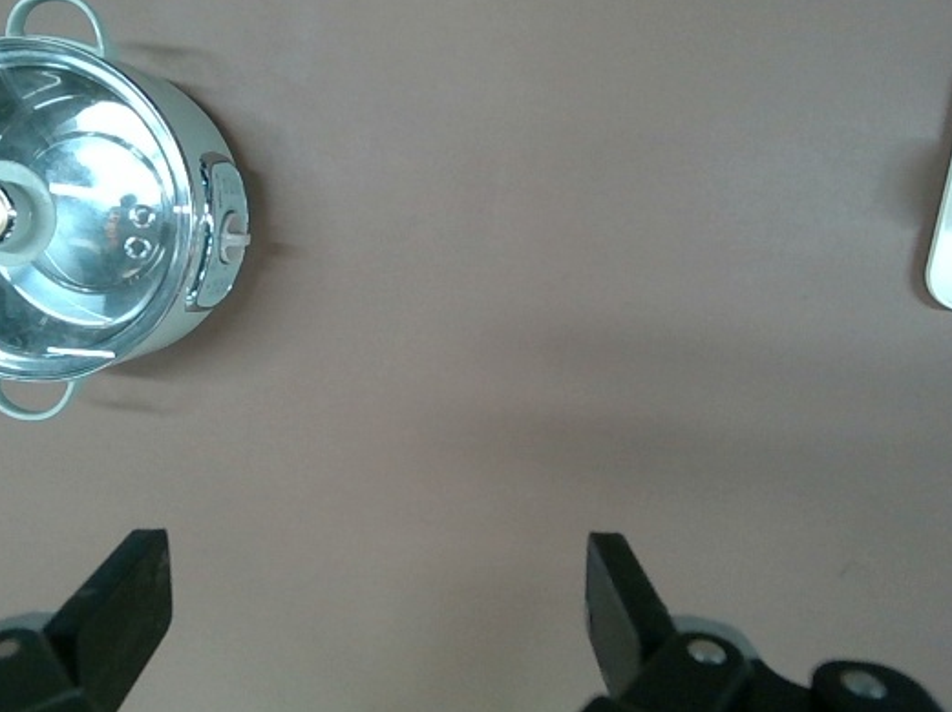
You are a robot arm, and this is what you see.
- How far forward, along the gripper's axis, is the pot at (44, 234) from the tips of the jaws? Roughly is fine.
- 31 cm.
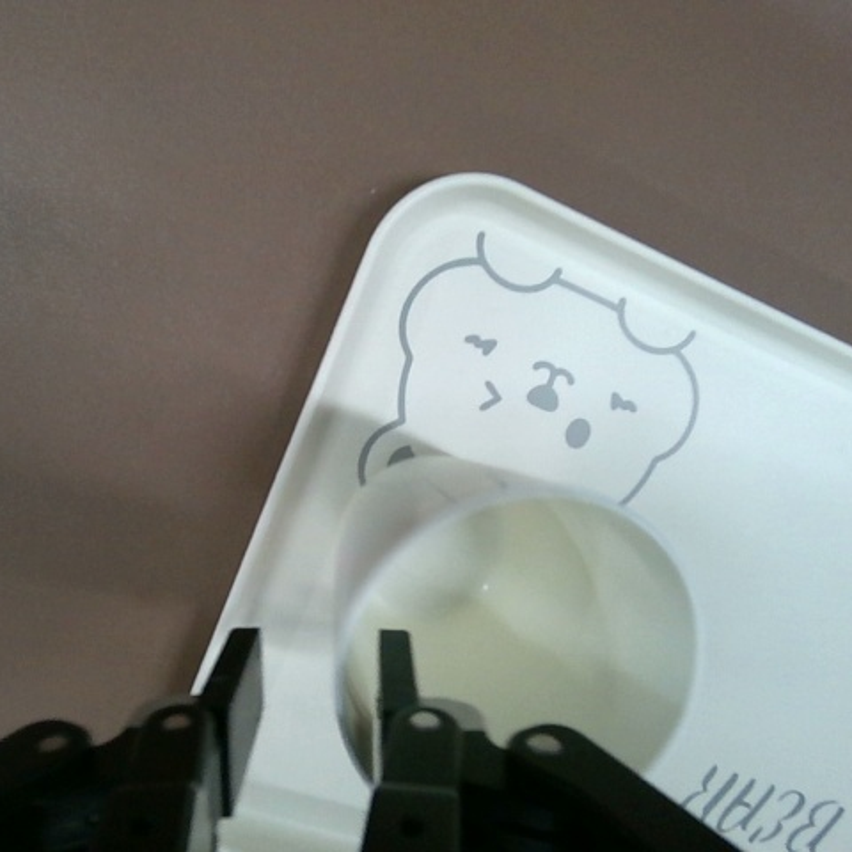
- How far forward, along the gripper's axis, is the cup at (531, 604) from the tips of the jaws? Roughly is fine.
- 4 cm.
